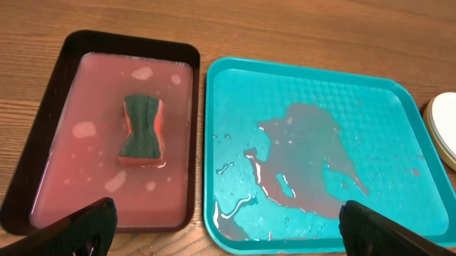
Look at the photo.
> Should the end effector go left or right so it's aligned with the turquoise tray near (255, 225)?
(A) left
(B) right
(B) right
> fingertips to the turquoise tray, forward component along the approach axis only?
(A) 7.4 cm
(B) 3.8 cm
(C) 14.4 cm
(C) 14.4 cm
